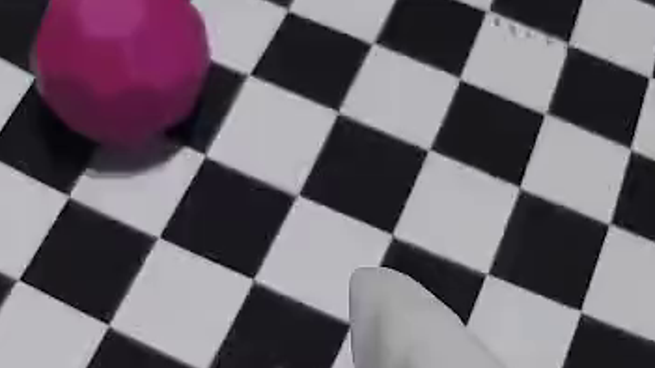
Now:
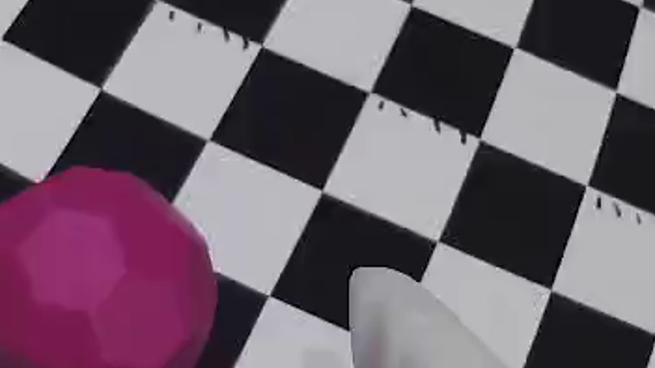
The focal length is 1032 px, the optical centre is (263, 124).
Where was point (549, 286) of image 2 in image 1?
[458, 76]
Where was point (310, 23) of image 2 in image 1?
out of view
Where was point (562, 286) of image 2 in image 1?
[468, 77]
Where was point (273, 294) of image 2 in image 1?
[251, 75]
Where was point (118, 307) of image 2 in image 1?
[142, 40]
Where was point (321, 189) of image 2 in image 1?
[287, 8]
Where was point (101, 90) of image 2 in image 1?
out of view
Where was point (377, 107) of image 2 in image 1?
out of view
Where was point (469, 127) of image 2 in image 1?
out of view
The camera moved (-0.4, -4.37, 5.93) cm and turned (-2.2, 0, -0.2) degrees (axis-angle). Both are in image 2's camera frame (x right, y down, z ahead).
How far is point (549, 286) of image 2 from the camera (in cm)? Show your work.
In image 1: (458, 76)
Lens distortion: too large to triangulate
Depth ≈ 15.5 cm
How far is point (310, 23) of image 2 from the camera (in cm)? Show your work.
In image 1: out of view, so can't triangulate
Depth ≈ 17.7 cm
